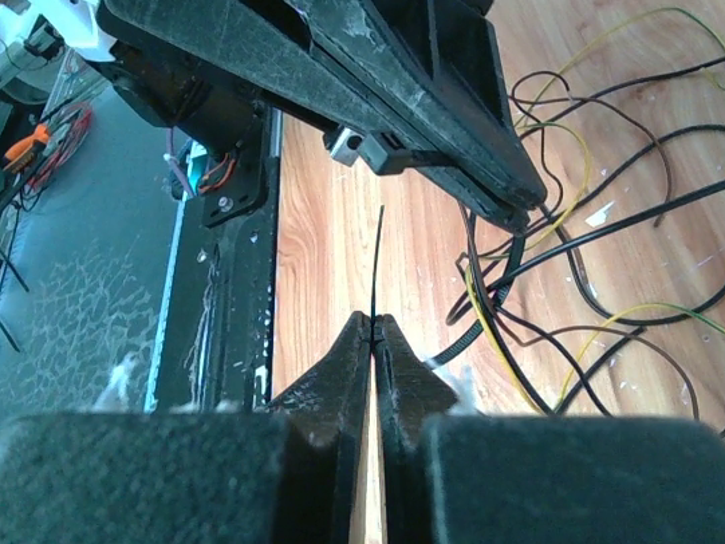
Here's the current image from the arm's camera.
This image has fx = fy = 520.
[request] Depth to the surface at (295,296), please. Use mm. Tell me briefly.
[reply] Looks like 380 millimetres.
[request] Looking at this photo, what's the depth of the surface at (542,38)? Use mm. Tell me briefly.
[reply] It's roughly 347 millimetres from the lens.
[request] For this image, determine the depth of the surface at (429,386). Use mm. Tell me briefly.
[reply] Around 92 millimetres.
[request] i need the depth for the surface at (129,294)
Use mm. Tell me briefly.
[reply] Somewhere near 509 millimetres.
